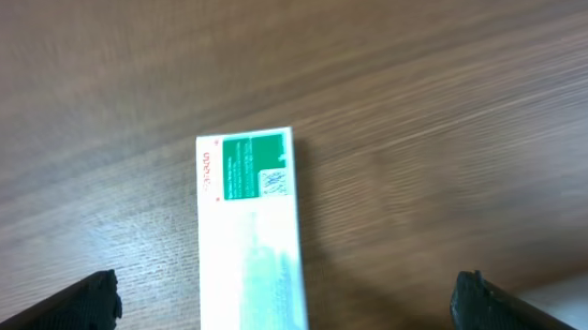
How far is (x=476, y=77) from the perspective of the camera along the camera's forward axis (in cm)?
21.2

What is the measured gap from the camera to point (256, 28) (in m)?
0.227

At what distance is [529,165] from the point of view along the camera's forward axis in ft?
0.652

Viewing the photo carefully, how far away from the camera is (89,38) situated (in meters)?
0.232

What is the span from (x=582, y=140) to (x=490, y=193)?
0.062 m

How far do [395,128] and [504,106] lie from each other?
66 mm

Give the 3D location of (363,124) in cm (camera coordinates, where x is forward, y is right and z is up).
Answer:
(20.9, 4.1, 2.4)

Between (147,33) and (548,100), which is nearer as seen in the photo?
(548,100)

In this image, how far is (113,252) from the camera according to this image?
0.198 m

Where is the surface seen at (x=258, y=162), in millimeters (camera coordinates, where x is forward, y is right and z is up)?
(175, -18, 1)

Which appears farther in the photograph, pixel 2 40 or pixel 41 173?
pixel 2 40

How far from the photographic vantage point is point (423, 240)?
0.192 m

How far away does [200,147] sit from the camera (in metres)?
0.180

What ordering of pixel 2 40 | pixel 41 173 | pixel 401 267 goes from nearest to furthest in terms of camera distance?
pixel 401 267 → pixel 41 173 → pixel 2 40

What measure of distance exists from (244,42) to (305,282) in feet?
0.501

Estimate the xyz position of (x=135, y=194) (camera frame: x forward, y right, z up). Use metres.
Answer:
(0.205, -0.095, -0.018)

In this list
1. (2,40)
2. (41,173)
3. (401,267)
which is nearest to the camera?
(401,267)

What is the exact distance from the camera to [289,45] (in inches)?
8.78

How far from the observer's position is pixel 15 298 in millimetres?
195

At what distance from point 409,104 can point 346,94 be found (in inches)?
1.50

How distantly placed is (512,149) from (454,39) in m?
0.076

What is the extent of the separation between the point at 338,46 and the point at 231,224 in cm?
13.0
